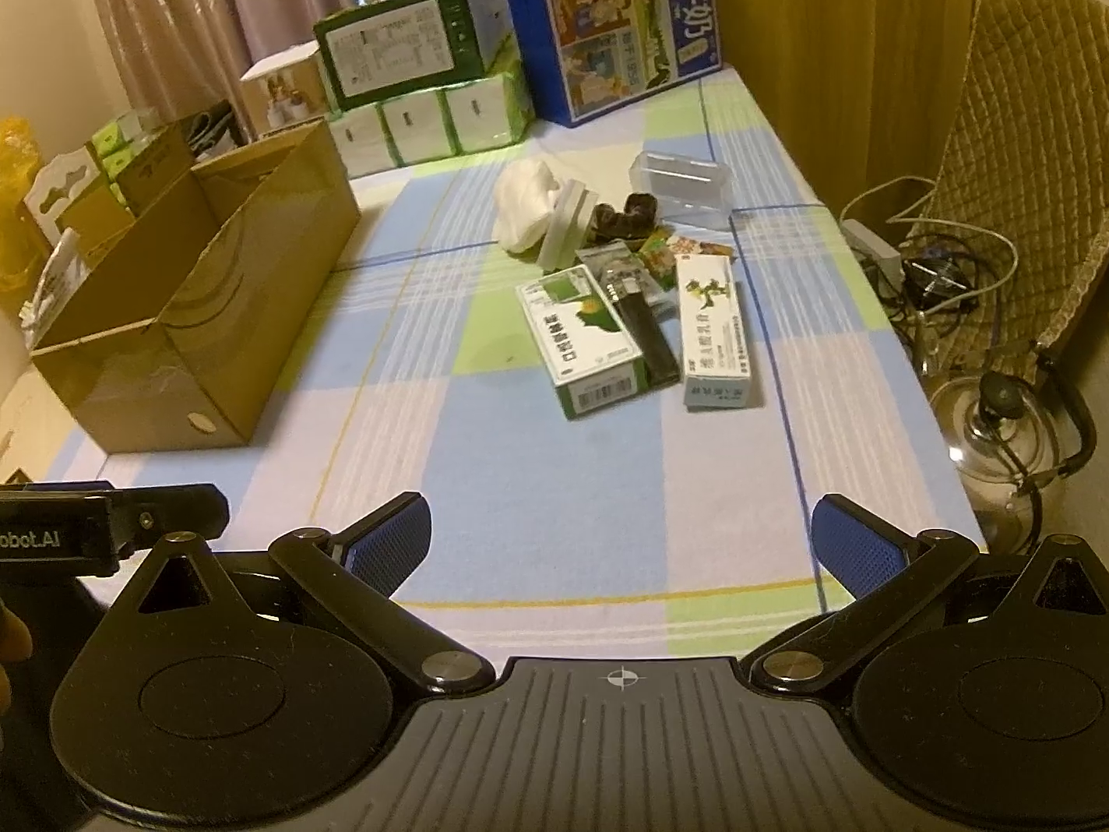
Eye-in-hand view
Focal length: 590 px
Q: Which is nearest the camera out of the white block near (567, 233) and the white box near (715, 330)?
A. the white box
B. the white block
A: A.
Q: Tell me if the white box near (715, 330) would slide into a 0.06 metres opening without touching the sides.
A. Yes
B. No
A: A.
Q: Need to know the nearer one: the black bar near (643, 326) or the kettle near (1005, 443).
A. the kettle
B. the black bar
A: B.
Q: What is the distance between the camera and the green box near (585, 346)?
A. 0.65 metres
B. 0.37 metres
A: B.
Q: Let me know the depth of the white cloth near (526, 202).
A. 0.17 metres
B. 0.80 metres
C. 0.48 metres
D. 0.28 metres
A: C.
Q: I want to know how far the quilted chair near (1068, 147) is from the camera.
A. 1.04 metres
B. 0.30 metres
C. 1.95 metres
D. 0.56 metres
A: D.
